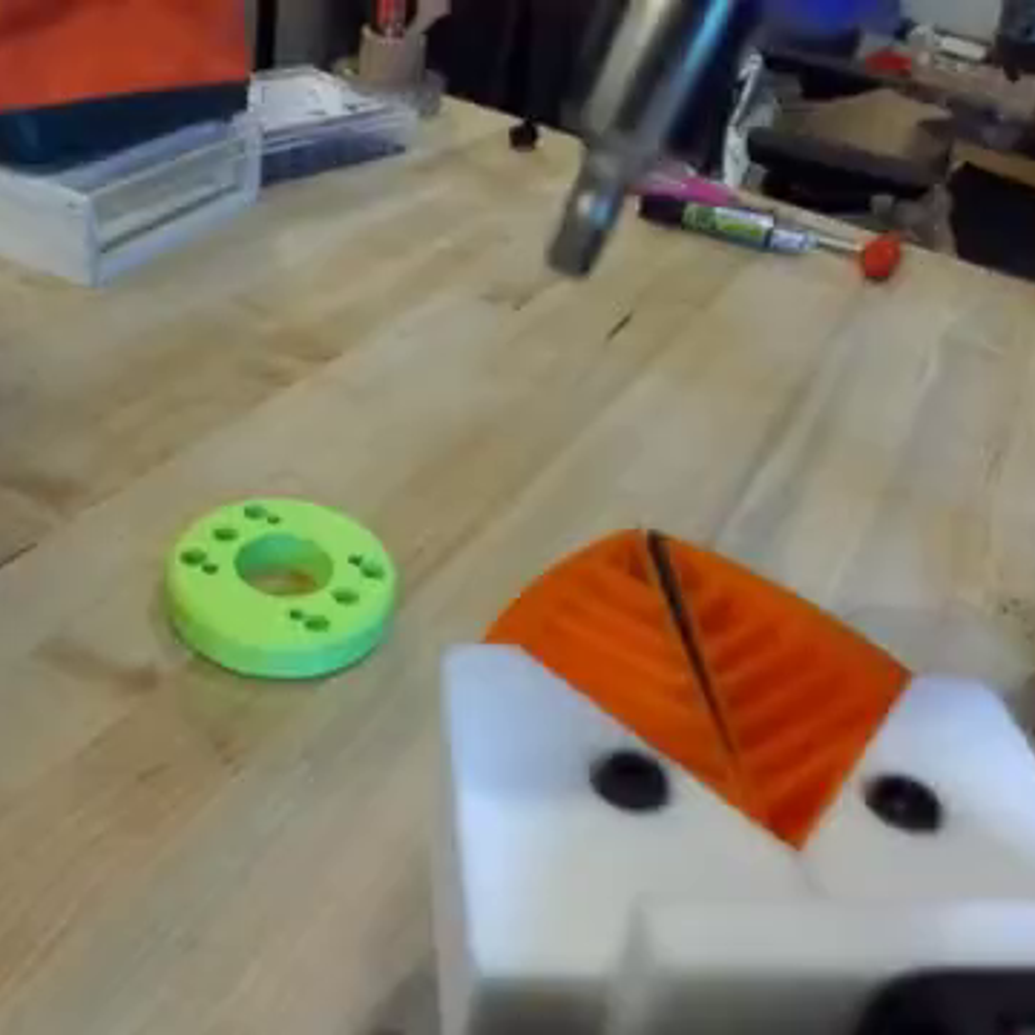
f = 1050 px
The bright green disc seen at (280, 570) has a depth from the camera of 42 centimetres.
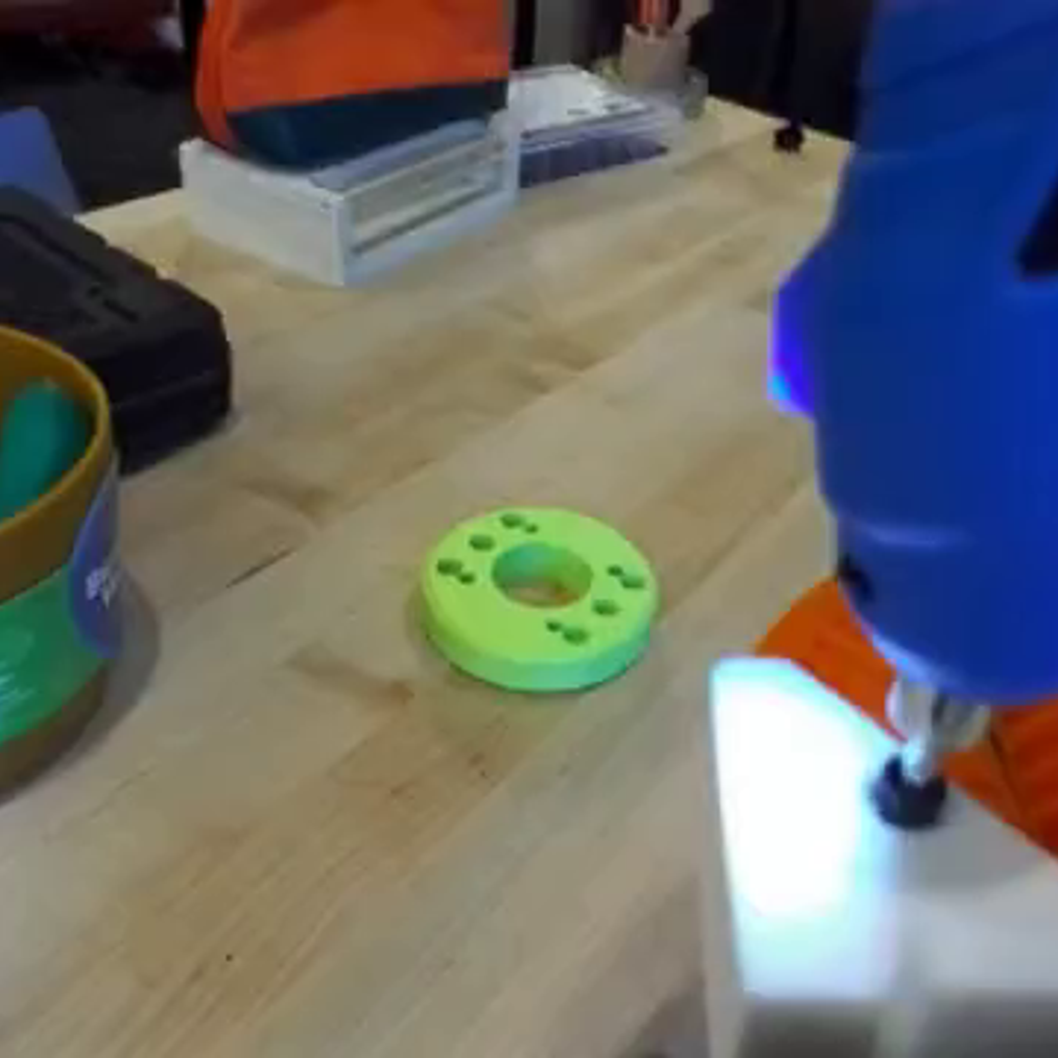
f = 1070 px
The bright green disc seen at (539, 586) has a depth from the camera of 42 centimetres.
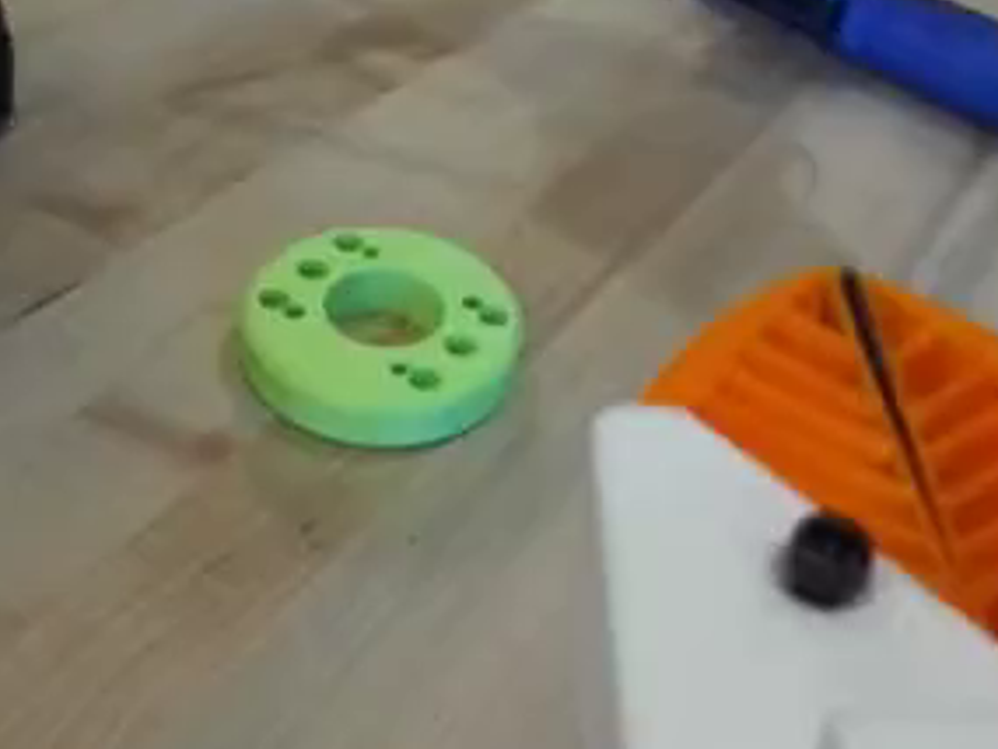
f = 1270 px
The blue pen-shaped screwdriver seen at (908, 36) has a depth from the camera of 59 centimetres.
